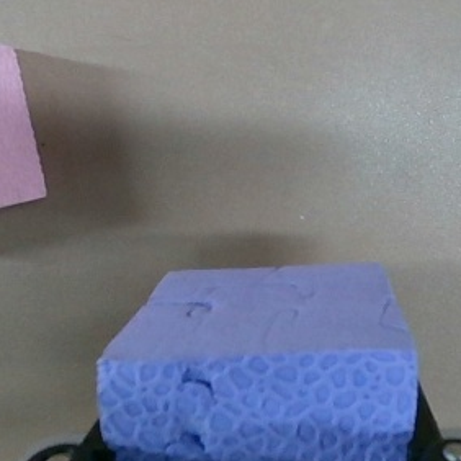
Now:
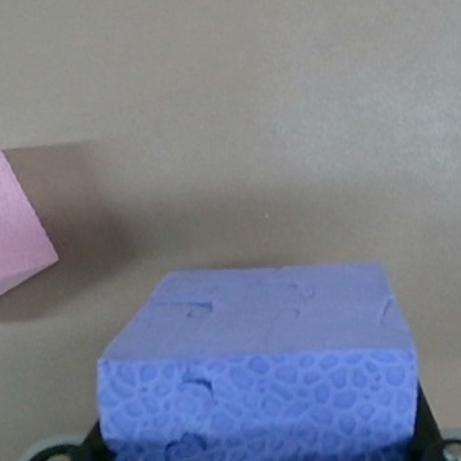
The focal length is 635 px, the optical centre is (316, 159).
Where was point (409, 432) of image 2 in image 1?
on the gripper
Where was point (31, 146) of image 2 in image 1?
[52, 55]
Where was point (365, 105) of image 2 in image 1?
[450, 126]
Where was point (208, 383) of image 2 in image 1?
moved
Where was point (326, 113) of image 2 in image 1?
[403, 122]
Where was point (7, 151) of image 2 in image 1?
[21, 52]
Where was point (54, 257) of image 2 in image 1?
[42, 193]
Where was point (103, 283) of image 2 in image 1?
[90, 238]
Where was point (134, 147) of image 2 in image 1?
[172, 94]
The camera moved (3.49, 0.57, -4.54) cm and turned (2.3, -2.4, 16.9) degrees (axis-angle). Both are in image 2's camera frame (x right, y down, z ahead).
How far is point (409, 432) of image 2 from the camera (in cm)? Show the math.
In image 1: it moves with the camera, so can't triangulate
Depth by eye ≈ 12.1 cm
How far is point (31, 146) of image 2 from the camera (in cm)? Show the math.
In image 1: (52, 55)
Lens distortion: small
Corrected for the turn = (52, 55) rotated by (-2.3, 2.4, -16.9) degrees = (69, 158)
Parallax in x = 69 - 31 = 38 px
Pixels from centre = 69 - 316 = -247 px
Depth = (focal length × move right - pixels from centre × move ahead) / parallax = (635 × 3.49 - (-247) × (-4.54)) / 38 = (2216.15 - 1121.38) / 38 = 1094.77 / 38 = 28.8 cm
